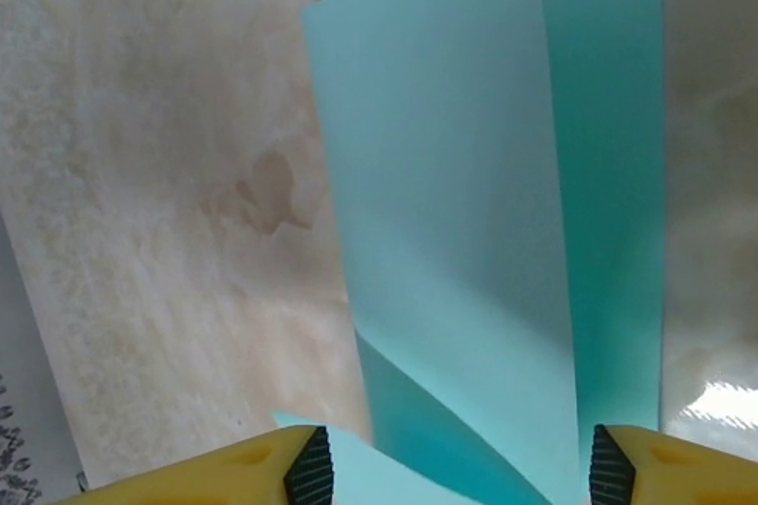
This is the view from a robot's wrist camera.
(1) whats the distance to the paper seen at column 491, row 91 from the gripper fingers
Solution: 7.0 cm
